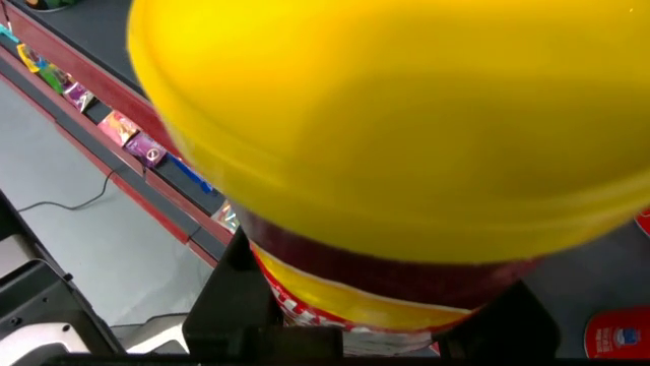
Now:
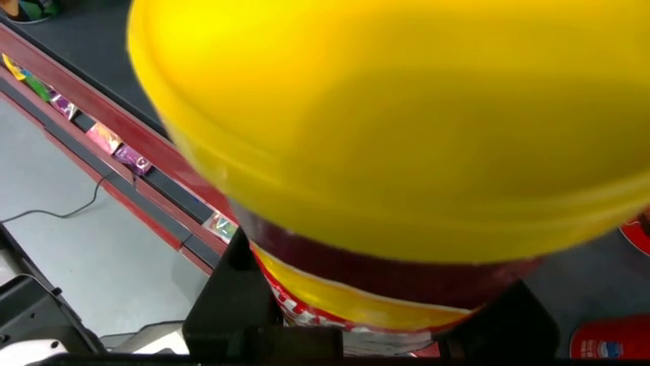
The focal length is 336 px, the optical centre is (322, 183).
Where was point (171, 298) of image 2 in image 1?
[176, 290]
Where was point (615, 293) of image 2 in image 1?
[631, 283]
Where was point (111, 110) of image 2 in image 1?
[127, 97]
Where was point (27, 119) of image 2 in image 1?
[39, 112]
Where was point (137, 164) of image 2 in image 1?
[147, 156]
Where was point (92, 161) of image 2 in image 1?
[103, 154]
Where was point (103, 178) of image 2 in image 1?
[112, 171]
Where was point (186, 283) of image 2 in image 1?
[192, 275]
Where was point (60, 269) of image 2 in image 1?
[73, 258]
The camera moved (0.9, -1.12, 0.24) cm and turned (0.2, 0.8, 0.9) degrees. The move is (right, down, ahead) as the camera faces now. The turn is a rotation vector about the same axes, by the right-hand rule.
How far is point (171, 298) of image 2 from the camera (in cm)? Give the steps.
Same point in image 1: (176, 290)
Lens distortion: small
Without the rotation = (176, 290) rotated by (-0.2, -0.8, -0.9) degrees = (172, 294)
Parallax in y = 294 - 298 = -4 px, too small to triangulate
Depth: about 114.7 cm
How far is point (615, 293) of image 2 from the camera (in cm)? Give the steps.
Same point in image 1: (631, 283)
Lens distortion: small
Without the rotation = (631, 283) rotated by (-0.2, -0.8, -0.9) degrees = (624, 278)
Parallax in y = 278 - 293 = -15 px
Pixels from centre = 278 - 183 = 95 px
Depth = (focal length * move down - pixels from centre * move ahead) / parallax = (336 * (-1.12) - 95 * 0.24) / (-15) = (-376.32 - 22.8) / (-15) = -399.12 / (-15) = 26.6 cm
